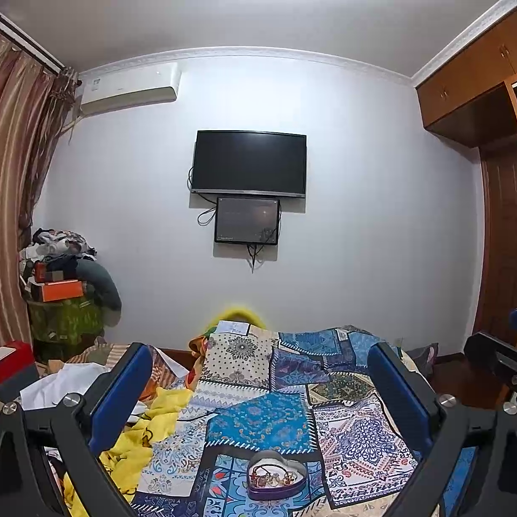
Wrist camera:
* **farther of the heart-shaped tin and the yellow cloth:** The yellow cloth
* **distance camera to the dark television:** 156 cm
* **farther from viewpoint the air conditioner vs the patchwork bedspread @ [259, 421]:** The air conditioner
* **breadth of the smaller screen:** 40 cm
